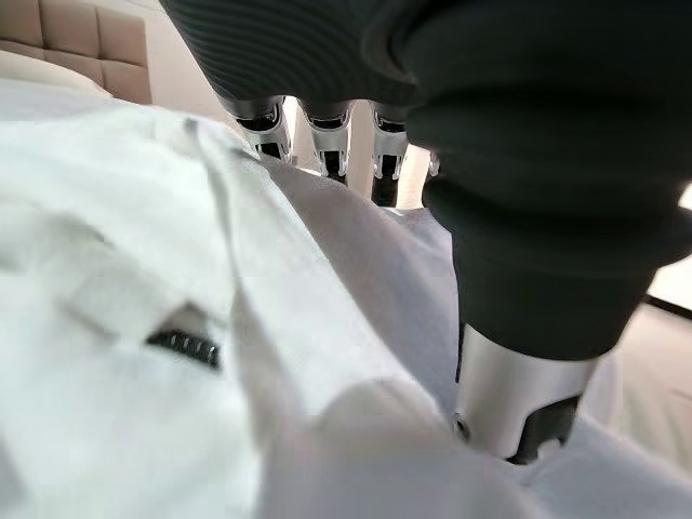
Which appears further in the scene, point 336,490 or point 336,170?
point 336,170

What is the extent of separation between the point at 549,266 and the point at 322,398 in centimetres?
7.1

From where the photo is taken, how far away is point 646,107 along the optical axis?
4.1cm

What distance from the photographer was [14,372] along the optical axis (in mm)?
101

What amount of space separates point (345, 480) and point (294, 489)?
0.013m

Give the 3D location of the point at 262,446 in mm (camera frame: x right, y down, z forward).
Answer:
(-25, 46, 93)

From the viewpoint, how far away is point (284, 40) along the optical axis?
68 millimetres

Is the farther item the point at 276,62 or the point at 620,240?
the point at 276,62

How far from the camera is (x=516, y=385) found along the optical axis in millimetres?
70

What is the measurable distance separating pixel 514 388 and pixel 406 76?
0.066 m

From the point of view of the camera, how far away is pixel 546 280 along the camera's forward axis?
57 millimetres

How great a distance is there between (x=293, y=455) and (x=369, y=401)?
0.082ft

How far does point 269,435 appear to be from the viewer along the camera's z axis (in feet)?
0.310

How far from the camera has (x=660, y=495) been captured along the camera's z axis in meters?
0.093

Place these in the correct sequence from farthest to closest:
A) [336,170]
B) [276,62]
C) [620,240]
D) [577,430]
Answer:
[336,170] → [577,430] → [276,62] → [620,240]

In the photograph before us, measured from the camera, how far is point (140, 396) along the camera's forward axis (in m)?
0.102

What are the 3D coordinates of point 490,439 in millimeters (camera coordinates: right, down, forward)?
(32, 38, 80)

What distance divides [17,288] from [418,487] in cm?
14.4

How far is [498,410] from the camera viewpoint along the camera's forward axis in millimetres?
75

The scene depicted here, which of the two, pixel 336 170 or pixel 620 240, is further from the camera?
pixel 336 170

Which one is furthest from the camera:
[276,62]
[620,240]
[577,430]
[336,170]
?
[336,170]

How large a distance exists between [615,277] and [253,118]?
0.111 metres

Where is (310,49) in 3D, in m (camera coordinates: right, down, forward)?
(-0.009, -0.047, 0.069)
